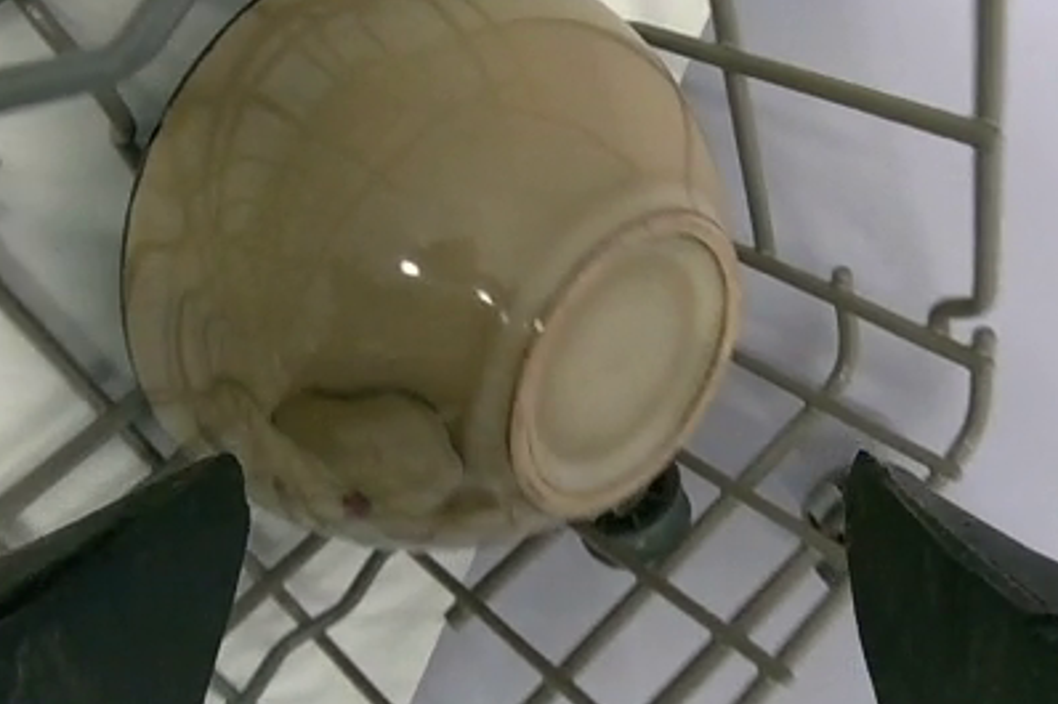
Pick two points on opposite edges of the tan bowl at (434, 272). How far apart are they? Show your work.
True span ≈ 10.0 cm
Edges: (195, 67), (676, 448)
Span in the image = √((676 − 195)² + (448 − 67)²) = 614 px
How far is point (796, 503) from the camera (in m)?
0.24
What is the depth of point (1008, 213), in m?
0.24
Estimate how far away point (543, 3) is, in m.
0.16
